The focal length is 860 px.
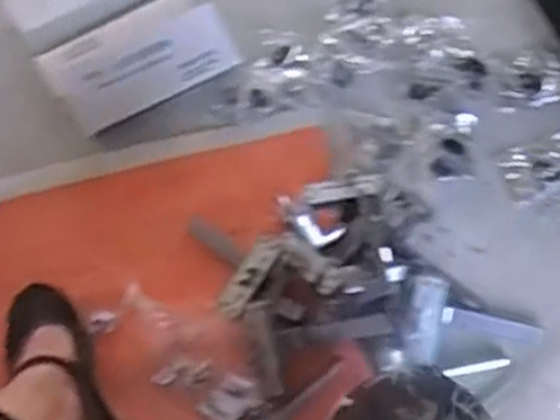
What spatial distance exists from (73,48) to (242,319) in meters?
0.489

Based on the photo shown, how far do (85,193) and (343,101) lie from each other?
344 mm

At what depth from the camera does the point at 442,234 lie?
1028 millimetres

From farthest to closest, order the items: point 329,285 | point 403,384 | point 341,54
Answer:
point 341,54, point 329,285, point 403,384

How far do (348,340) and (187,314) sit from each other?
181 mm

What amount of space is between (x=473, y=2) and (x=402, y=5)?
10.4cm

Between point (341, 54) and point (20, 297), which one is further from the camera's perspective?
point (341, 54)

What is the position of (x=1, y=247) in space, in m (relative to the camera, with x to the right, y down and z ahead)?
(-0.320, 0.043, 1.056)

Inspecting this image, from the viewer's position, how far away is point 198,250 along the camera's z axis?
1.061m

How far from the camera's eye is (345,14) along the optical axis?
1.248 m

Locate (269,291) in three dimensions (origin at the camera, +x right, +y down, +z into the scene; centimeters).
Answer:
(-1.0, 9.0, 96.7)

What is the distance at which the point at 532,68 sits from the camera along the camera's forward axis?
1143 mm

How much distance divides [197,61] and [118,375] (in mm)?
422

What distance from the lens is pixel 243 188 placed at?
1.093 m

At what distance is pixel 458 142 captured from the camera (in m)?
1.076

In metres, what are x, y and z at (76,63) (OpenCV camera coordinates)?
(-0.259, -0.189, 1.153)

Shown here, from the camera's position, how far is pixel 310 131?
1.122 m

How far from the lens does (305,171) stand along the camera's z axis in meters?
1.101

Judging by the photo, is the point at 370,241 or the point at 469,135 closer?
the point at 370,241

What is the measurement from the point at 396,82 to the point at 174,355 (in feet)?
1.502

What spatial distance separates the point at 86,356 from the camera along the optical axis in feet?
3.001

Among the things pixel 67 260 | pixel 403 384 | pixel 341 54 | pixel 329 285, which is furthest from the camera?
pixel 341 54

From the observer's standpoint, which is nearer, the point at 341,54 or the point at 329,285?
the point at 329,285
